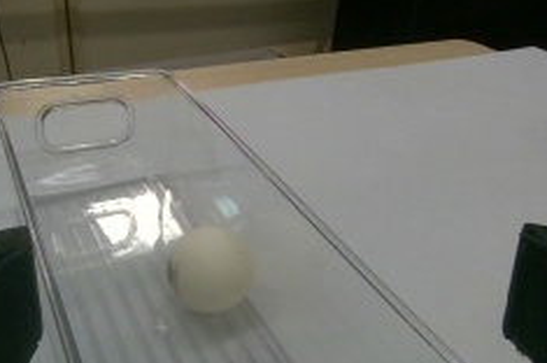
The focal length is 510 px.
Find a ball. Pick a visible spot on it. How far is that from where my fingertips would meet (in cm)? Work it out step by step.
Where the fingertips would meet: pixel (264, 247), depth ≈ 11.4 cm
Ball: pixel (215, 268), depth ≈ 23.0 cm
Ahead = object depth − fingertip depth = 23.0 − 11.4 = 11.6 cm
Right of the fingertips ≈ -1.2 cm
Down from the fingertips ≈ 1.7 cm
Total distance = √(ahead² + right² + down²) = √(11.6² + (-1.2)² + 1.7²) = 11.8 cm
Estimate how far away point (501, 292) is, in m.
0.28
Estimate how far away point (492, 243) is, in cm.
31.0
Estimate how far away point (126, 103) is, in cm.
29.7
